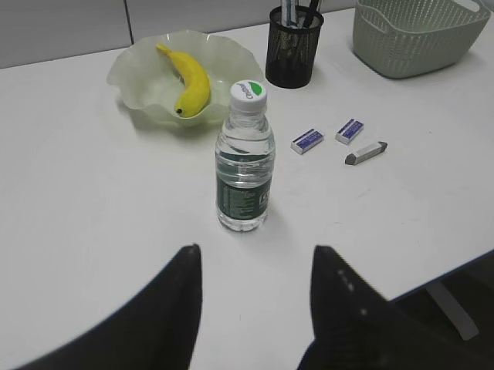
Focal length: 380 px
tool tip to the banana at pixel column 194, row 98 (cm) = 41.8
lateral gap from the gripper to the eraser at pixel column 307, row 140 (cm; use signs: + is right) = +7.6
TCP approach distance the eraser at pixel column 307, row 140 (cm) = 39.5
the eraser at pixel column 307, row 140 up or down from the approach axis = down
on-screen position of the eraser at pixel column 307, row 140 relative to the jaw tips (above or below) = above
